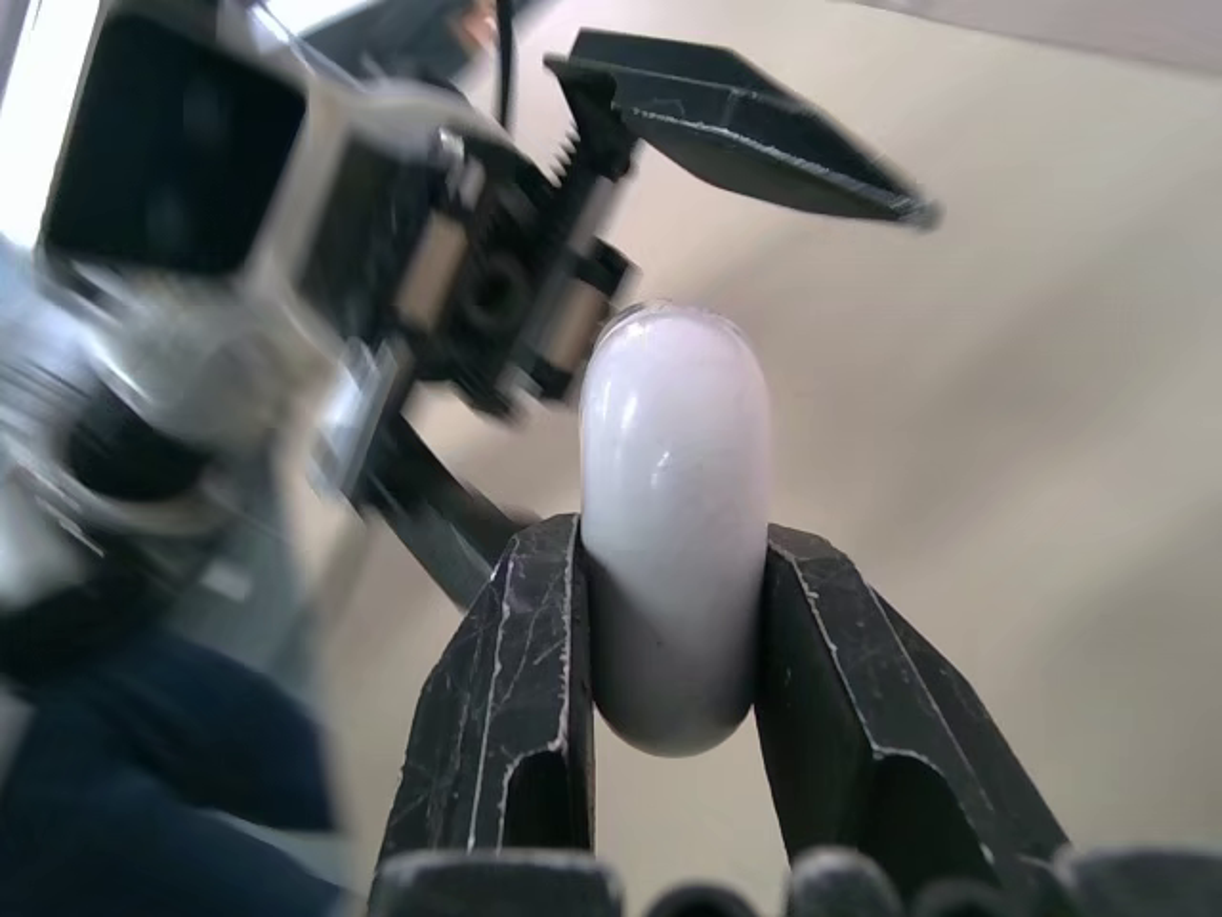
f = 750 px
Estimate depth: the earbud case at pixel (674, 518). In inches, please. 3.0in from the camera.
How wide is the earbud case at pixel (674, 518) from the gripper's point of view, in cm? That'd be about 2.0cm.
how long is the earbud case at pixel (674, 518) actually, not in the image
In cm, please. Around 4.9cm, longest side.
